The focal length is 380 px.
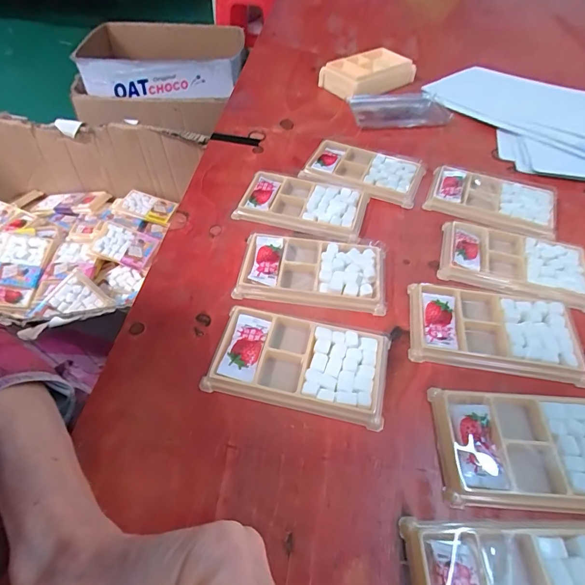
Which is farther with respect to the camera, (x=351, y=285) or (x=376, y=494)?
(x=351, y=285)

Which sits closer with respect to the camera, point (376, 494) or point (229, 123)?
point (376, 494)

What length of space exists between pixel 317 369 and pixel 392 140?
0.384m

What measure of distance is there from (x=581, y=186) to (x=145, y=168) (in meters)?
0.689

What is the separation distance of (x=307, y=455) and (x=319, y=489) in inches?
0.87

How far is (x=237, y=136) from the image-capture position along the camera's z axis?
522 mm

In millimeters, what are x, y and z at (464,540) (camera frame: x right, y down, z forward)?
(103, 148, 228)

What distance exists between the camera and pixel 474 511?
0.244m

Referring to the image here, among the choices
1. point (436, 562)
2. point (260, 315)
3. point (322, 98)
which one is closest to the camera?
point (436, 562)

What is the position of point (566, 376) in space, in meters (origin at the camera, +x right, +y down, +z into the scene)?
(0.215, 0.066, 0.300)

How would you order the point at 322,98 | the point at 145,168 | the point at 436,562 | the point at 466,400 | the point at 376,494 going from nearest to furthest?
the point at 436,562 < the point at 376,494 < the point at 466,400 < the point at 322,98 < the point at 145,168

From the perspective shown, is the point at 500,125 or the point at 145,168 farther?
the point at 145,168

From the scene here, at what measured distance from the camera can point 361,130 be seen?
0.538 m

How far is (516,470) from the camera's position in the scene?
0.250 meters

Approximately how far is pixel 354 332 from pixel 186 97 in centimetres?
132.8

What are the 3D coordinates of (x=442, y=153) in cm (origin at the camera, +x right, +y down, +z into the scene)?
(20.5, -19.0, 52.2)

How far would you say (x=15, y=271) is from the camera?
2.014ft

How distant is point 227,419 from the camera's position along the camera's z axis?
28.1 cm

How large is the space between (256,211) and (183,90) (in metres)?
1.178

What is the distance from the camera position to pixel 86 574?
0.438 ft

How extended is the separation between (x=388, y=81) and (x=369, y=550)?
0.667 metres

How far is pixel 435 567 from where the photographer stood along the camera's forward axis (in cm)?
21.8

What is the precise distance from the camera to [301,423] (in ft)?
0.916
